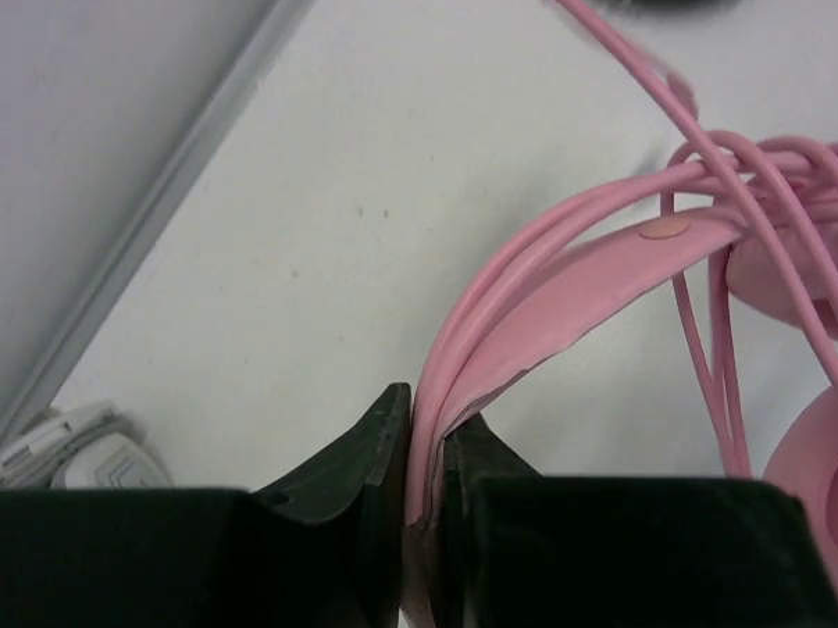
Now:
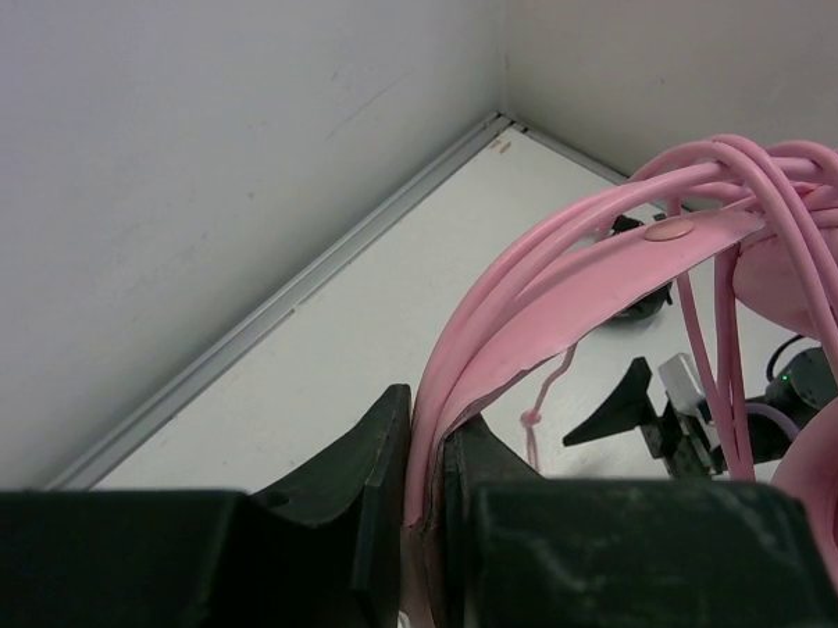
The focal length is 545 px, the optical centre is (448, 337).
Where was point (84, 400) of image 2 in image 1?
[43, 246]
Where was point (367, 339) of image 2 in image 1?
[353, 102]
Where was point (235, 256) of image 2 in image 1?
[153, 19]
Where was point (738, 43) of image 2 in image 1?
out of view
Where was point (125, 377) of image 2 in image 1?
[82, 210]
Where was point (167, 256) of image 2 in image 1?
[51, 29]
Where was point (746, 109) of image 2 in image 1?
out of view
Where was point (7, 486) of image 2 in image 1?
[8, 353]
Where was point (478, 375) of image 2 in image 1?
moved
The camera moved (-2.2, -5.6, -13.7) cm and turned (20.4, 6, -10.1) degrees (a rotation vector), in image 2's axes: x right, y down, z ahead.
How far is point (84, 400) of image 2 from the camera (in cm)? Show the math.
Match in image 1: (43, 246)
Lens distortion: small
With the camera's turn undone = (43, 246) rotated by (-20.4, -6, 10.1) degrees = (-37, 361)
Shift in x = -37 - 84 = -121 px
Pixels from centre = -37 - 448 = -485 px
Depth = (focal length * move right - pixels from centre * move ahead) / shift = (545 * (-2.2) - (-485) * (-13.7)) / (-121) = (-1199 - 6644.5) / (-121) = -7843.5 / (-121) = 64.8 cm
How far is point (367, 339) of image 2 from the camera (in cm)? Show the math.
Match in image 1: (353, 102)
Lens distortion: small
With the camera's turn undone = (353, 102) rotated by (-20.4, -6, 10.1) degrees = (327, 289)
Shift in y = 289 - 339 = -50 px
Pixels from centre = 289 - 337 = -48 px
Depth = (focal length * move down - pixels from centre * move ahead) / shift = (545 * (-5.6) - (-48) * (-13.7)) / (-50) = (-3052 - 657.6) / (-50) = -3709.6 / (-50) = 74.2 cm
